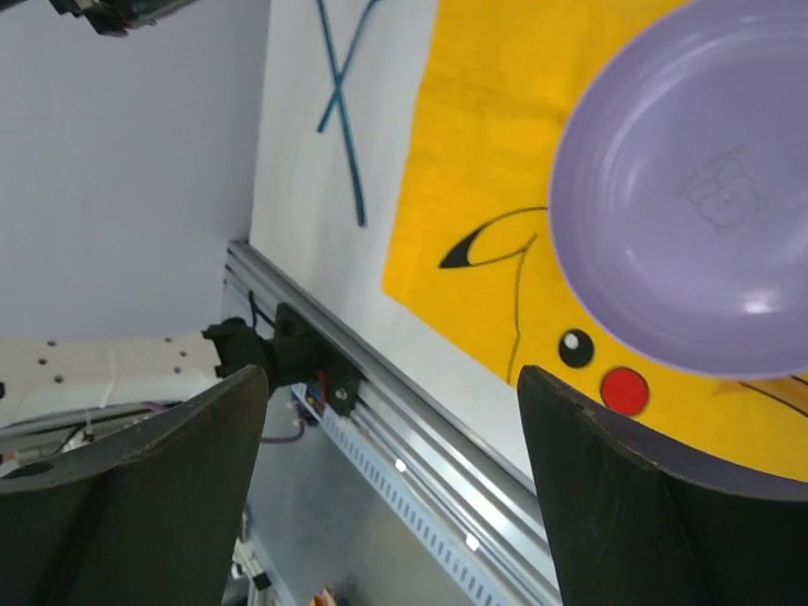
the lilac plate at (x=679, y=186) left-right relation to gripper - right
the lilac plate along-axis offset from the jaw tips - 15.9 centimetres
